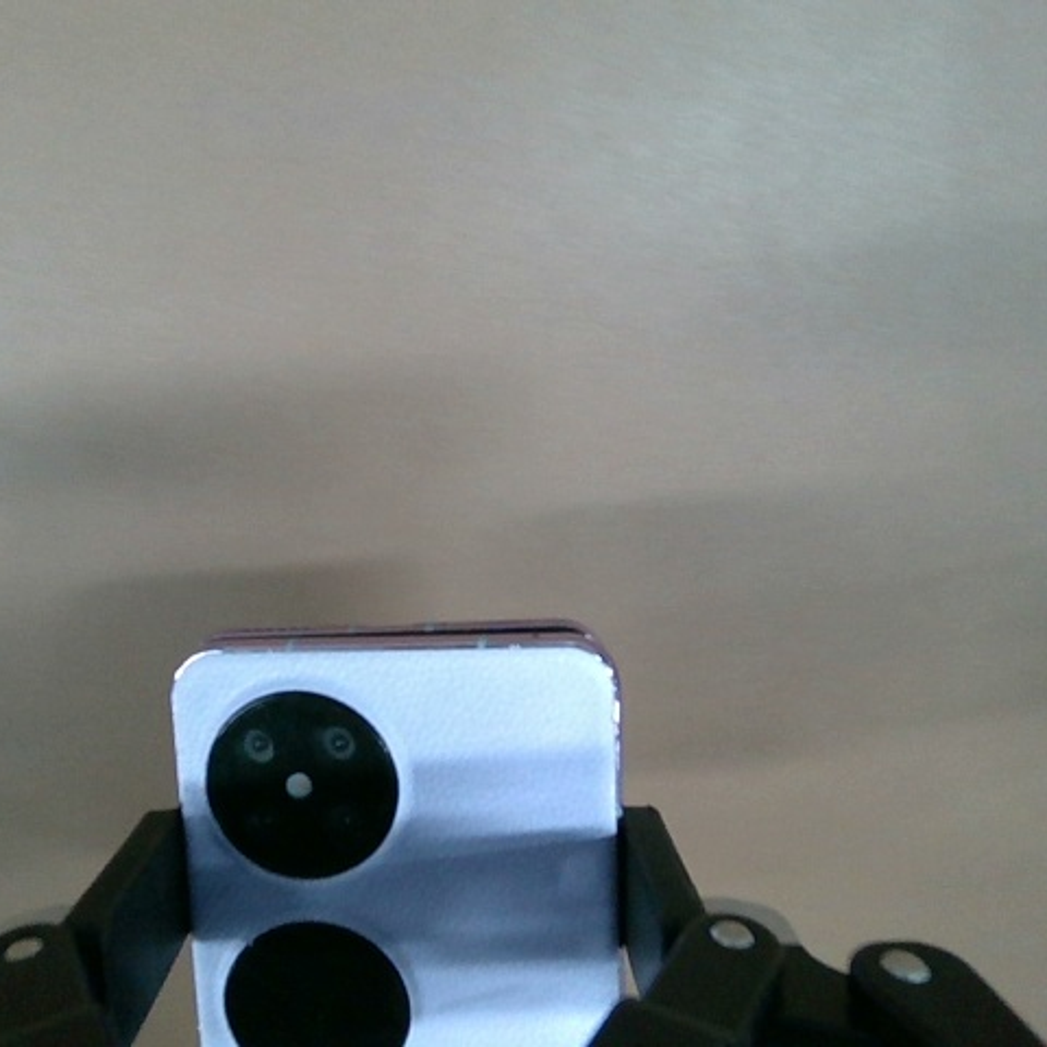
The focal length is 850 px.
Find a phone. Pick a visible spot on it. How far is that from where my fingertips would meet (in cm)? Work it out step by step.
Where the fingertips would meet: pixel (403, 834), depth ≈ 16.4 cm
Phone: pixel (402, 805), depth ≈ 13.5 cm
Forward = object depth − fingertip depth = 13.5 − 16.4 = -2.9 cm
Right of the fingertips ≈ 0.2 cm
Down from the fingertips ≈ -1.5 cm
Total distance = √(forward² + right² + down²) = √((-2.9)² + 0.2² + (-1.5)²) = 3.3 cm
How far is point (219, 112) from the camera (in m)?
0.218
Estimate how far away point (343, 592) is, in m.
0.253
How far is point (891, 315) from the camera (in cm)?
23.7
